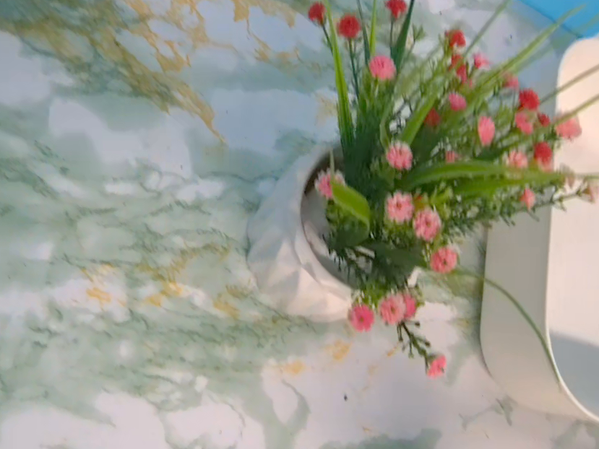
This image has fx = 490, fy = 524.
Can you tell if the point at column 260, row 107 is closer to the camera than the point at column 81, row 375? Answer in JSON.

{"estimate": false}

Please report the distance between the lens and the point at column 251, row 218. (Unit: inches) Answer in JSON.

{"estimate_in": 12.0}

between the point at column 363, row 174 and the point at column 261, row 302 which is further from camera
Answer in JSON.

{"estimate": "point at column 261, row 302"}

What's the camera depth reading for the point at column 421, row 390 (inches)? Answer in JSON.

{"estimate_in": 12.9}

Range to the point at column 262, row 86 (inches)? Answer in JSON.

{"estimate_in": 13.5}

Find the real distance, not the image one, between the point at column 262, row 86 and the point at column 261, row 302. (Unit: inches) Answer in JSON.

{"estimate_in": 5.5}

